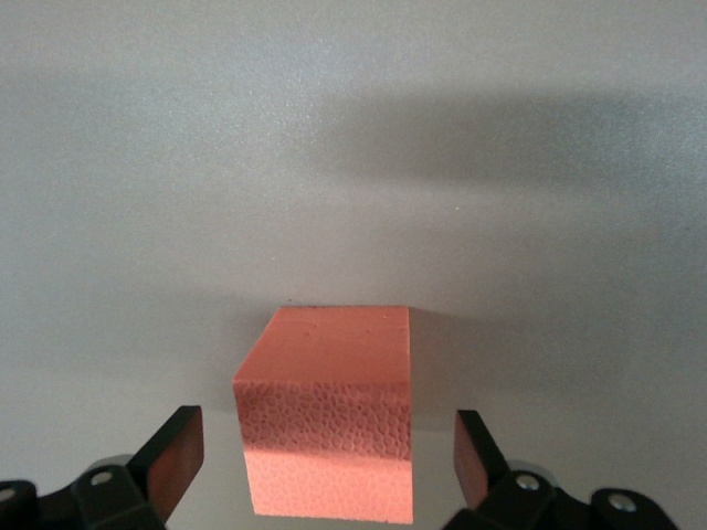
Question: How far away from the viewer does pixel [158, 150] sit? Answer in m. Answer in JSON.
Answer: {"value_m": 0.185}

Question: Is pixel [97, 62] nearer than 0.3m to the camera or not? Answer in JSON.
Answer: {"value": true}

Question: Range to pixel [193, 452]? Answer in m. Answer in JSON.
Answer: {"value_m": 0.143}

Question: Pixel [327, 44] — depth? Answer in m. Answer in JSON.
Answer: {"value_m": 0.164}

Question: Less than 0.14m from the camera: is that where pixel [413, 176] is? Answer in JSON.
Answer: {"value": false}

